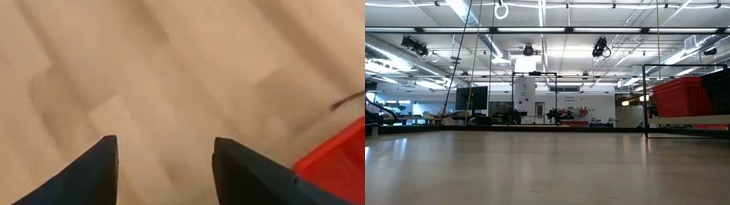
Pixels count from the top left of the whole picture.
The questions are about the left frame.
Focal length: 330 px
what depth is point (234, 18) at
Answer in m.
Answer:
0.413 meters
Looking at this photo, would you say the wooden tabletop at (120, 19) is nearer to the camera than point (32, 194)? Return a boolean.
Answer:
false
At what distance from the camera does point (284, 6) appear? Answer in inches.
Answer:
16.4 inches
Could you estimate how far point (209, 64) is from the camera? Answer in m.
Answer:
0.399 meters
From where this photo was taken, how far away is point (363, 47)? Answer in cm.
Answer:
40.8 centimeters
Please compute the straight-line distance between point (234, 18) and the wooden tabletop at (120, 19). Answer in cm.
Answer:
14.4 centimeters
